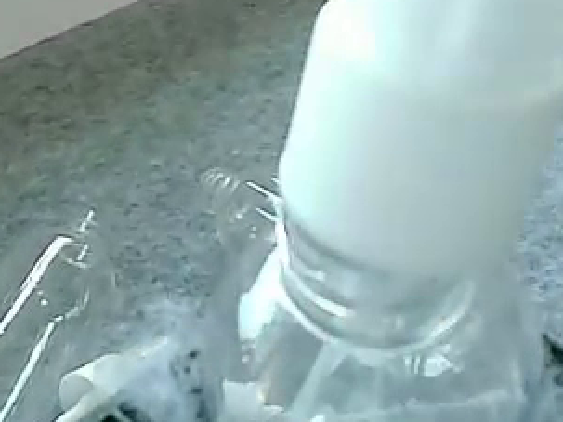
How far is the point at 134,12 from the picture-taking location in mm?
539

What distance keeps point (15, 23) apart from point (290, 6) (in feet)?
0.548

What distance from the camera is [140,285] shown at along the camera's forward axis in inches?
12.75

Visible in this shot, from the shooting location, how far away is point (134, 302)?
0.316m

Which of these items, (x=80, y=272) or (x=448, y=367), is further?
(x=80, y=272)

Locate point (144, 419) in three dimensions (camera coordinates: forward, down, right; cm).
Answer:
(11.3, 2.8, -1.9)

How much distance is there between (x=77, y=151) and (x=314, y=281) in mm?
321

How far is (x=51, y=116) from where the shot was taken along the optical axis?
0.439 metres

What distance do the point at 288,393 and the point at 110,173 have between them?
0.962 feet

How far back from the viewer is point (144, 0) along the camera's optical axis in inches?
21.72

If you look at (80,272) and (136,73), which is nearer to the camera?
(80,272)

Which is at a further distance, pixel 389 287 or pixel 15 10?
pixel 15 10

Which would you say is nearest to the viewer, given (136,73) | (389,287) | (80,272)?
(389,287)

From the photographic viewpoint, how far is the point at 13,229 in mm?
361

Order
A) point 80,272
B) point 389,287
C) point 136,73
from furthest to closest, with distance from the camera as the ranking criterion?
point 136,73, point 80,272, point 389,287

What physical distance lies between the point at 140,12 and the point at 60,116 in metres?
0.129

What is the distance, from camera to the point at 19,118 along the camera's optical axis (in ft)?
1.445

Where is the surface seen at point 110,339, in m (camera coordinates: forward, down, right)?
(0.300, 0.046, -0.062)

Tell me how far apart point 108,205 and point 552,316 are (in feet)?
0.628

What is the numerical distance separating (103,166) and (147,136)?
0.099ft

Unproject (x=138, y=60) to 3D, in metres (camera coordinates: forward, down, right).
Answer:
(0.482, -0.086, -0.082)

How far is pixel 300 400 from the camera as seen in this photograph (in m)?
0.111

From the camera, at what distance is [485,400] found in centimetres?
11.0
